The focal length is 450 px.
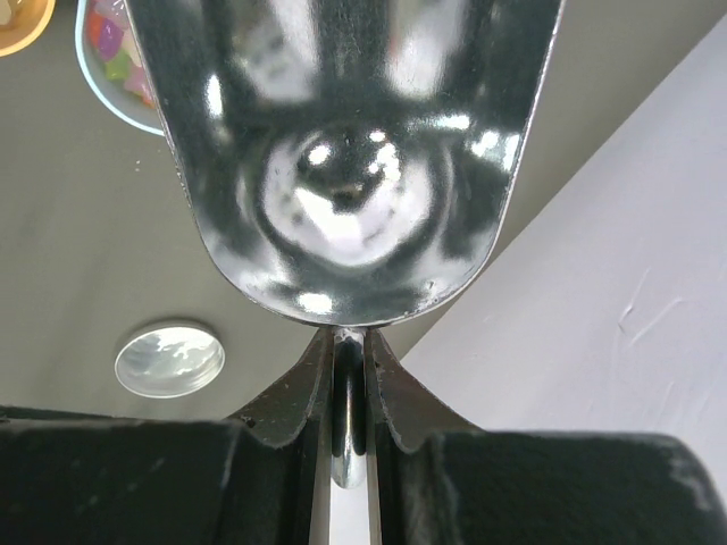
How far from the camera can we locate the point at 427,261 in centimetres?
10.4

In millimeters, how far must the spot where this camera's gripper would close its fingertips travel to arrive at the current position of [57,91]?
222

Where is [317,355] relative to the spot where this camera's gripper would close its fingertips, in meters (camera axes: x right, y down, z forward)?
(-0.008, 0.001, -0.031)

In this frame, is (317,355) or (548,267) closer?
(317,355)

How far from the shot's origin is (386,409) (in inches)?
3.40

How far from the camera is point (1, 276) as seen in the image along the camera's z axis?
29.1 cm

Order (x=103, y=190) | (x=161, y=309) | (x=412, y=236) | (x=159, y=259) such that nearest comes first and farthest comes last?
(x=412, y=236)
(x=103, y=190)
(x=159, y=259)
(x=161, y=309)

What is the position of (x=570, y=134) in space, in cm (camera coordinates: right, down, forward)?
(19.1, -13.0, 40.6)

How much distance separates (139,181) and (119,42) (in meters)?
0.09

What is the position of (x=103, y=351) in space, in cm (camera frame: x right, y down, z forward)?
(-21.1, 6.1, 35.9)

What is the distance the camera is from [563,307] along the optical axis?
0.46 metres

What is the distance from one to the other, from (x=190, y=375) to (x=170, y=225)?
15.9cm

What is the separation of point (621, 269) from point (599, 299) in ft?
0.12

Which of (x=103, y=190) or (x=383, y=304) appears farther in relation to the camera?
(x=103, y=190)

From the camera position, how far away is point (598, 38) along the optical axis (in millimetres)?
352

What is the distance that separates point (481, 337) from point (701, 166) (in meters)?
0.27

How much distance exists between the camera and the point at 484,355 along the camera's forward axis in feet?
1.68

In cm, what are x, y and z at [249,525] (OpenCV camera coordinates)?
(-1.1, 2.5, 4.4)

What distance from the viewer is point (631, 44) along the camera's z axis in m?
0.37

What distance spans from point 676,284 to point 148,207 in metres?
0.44

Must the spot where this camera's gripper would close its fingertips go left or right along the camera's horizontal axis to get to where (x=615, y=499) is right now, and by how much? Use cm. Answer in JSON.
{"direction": "right", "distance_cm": 2.2}

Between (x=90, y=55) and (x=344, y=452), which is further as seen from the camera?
(x=90, y=55)

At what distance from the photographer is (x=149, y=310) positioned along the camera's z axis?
35.2cm

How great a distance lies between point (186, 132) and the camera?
0.09 m

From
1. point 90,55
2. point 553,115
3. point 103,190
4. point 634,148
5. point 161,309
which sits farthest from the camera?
point 634,148

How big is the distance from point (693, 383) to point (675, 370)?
16 millimetres

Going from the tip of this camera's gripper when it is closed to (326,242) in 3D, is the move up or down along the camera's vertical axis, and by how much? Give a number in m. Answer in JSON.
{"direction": "up", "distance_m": 0.028}
